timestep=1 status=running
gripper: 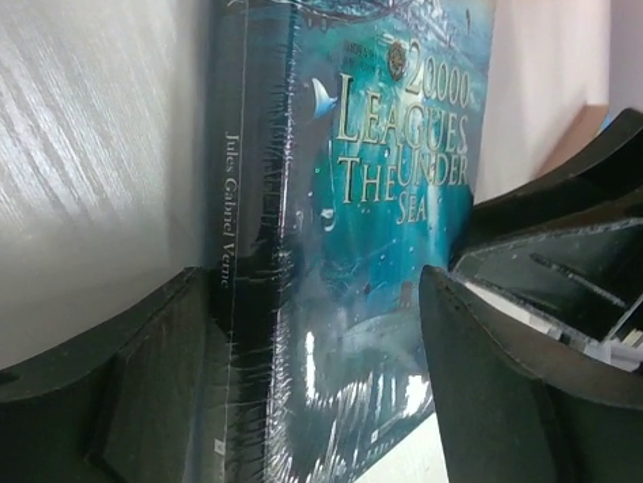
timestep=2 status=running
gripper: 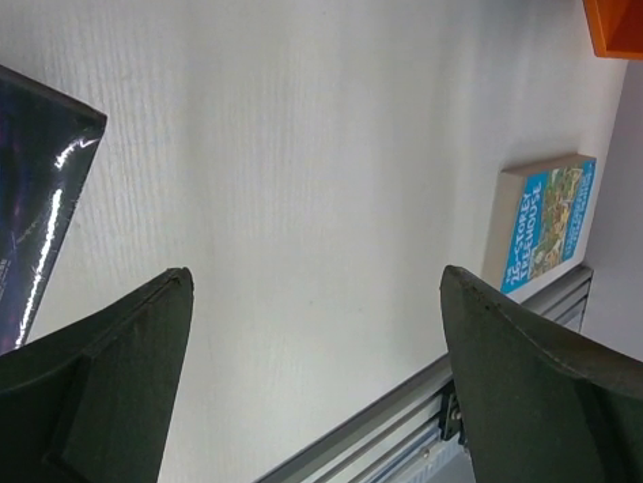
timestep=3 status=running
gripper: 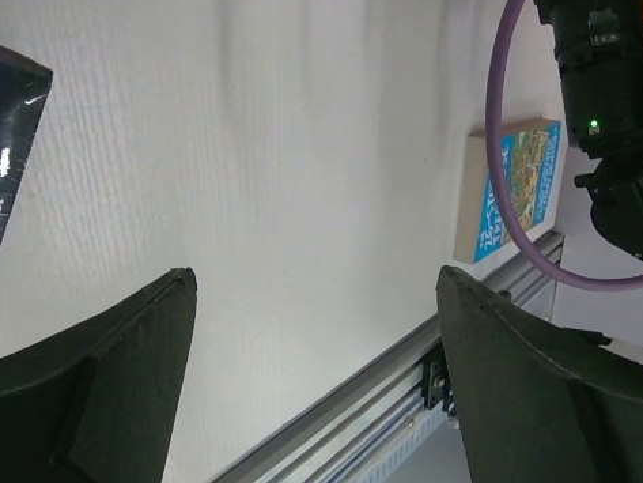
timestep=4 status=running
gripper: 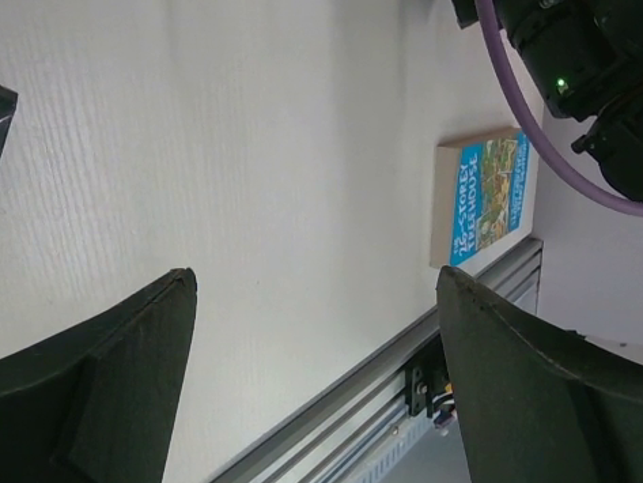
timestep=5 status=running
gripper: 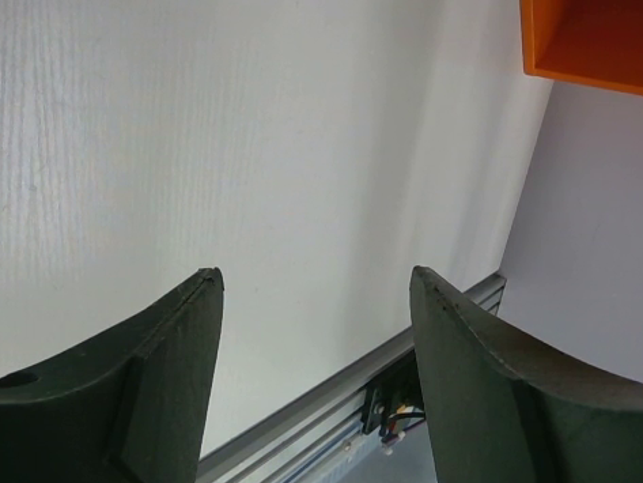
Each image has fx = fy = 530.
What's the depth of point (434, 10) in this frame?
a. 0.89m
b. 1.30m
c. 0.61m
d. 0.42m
d.
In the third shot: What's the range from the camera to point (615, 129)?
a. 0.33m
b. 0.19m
a.
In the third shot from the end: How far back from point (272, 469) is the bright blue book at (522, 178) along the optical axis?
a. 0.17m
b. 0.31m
a.
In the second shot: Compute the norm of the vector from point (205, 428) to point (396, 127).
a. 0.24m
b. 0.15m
a.
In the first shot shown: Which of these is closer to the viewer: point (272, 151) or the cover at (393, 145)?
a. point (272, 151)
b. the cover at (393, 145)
a.
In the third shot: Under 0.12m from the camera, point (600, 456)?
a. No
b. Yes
b.
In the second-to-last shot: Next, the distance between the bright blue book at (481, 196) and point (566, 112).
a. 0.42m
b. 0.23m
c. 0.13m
b.
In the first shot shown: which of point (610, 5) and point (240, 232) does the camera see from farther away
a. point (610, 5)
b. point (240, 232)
a.
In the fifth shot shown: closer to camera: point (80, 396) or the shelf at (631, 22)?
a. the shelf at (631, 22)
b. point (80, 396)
b.
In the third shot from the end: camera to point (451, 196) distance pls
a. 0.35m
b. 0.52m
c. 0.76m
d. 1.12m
b.
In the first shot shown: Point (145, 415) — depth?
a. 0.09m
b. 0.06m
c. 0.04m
a.
